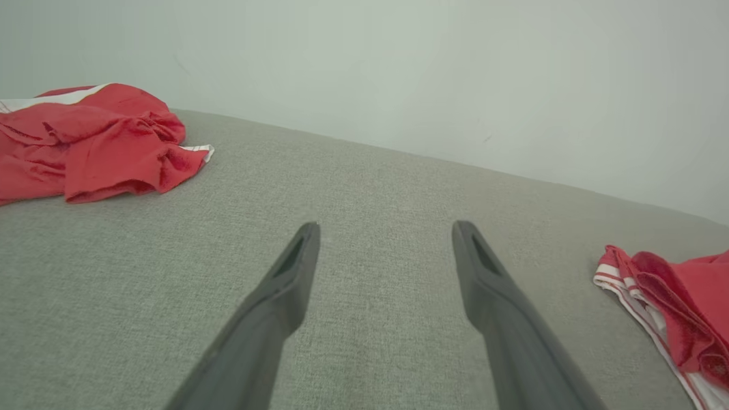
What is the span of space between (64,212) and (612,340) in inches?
16.59

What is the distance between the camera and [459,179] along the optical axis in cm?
41.5

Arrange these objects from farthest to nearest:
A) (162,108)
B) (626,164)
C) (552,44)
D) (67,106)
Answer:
(626,164) → (552,44) → (162,108) → (67,106)

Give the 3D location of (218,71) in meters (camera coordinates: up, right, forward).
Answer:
(0.238, -0.259, 0.612)

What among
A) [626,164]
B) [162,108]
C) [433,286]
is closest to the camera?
[433,286]

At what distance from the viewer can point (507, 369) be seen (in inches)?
2.54

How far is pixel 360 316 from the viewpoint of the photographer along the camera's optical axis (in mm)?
210

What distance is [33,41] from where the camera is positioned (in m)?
0.595

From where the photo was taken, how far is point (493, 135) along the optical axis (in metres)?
0.653

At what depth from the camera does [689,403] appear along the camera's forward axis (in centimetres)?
19.9

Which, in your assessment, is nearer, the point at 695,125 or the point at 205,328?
the point at 205,328

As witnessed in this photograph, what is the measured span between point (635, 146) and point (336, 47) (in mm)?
630

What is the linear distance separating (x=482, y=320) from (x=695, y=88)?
2.759 feet

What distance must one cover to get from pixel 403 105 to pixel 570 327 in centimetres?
49.2

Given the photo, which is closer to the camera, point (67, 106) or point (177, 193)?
point (177, 193)

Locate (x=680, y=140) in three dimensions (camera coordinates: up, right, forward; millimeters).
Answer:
(137, 662, 641)

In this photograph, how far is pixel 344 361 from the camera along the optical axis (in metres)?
0.187

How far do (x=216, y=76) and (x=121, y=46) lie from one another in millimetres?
165

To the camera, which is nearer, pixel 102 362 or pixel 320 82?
pixel 102 362

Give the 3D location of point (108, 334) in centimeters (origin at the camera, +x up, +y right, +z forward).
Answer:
(-7.0, -13.9, 17.9)

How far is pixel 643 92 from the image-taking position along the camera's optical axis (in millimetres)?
602

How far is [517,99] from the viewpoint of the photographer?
61.8 centimetres

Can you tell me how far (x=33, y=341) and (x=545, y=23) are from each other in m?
0.730
